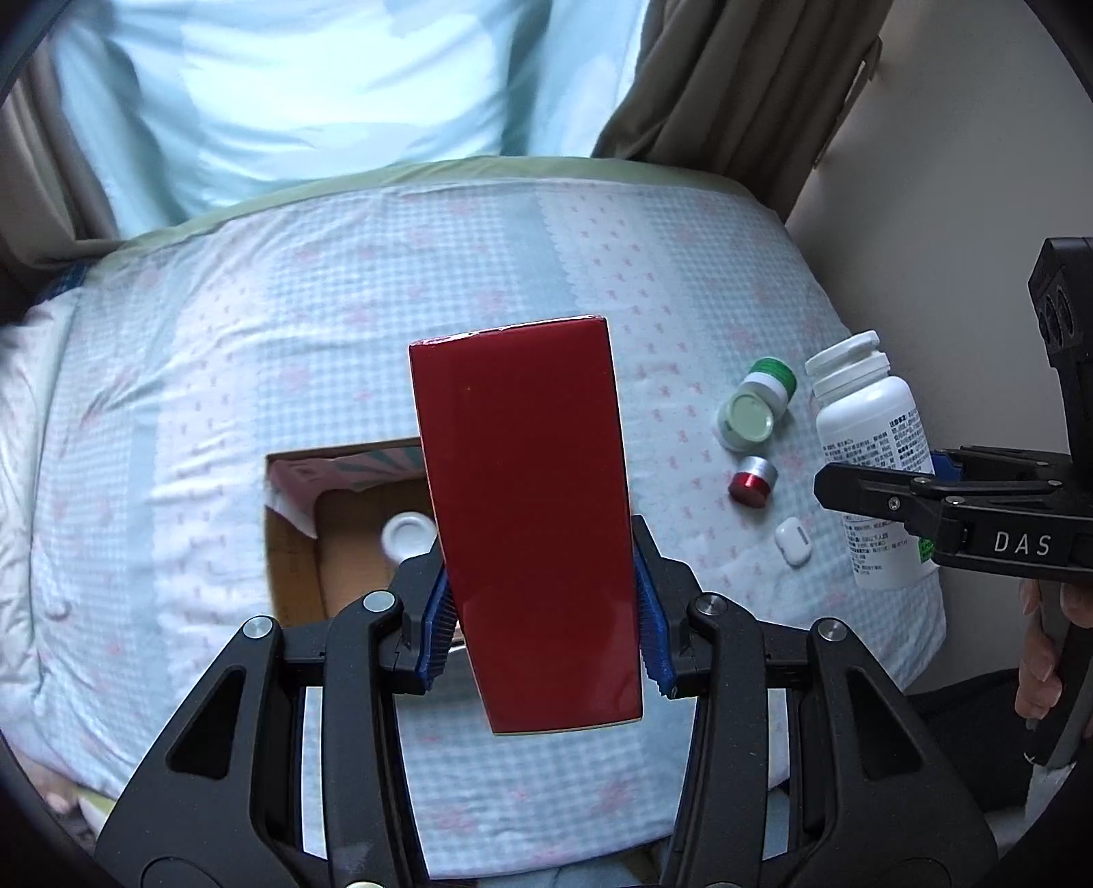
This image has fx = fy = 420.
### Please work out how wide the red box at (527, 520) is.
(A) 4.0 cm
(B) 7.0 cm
A

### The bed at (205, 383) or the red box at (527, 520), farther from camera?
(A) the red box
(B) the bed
B

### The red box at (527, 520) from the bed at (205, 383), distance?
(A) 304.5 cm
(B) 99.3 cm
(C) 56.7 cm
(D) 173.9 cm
C

